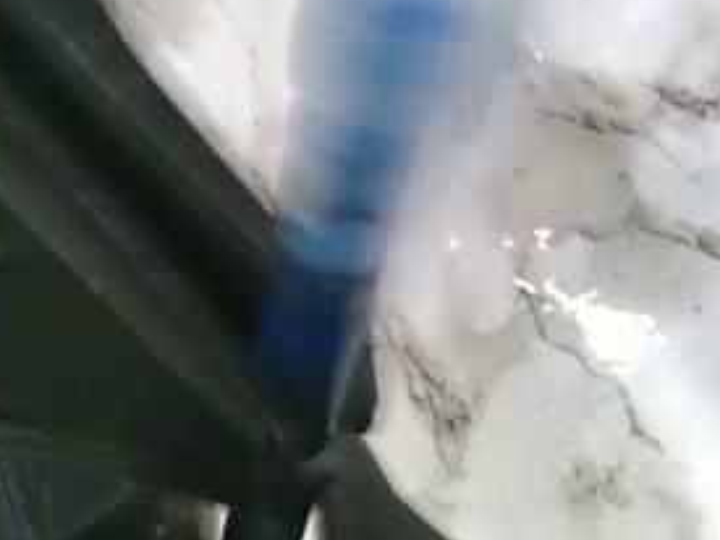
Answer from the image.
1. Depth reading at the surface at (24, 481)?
0.357 m
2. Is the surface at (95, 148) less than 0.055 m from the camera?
No
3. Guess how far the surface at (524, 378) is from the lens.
0.262 m
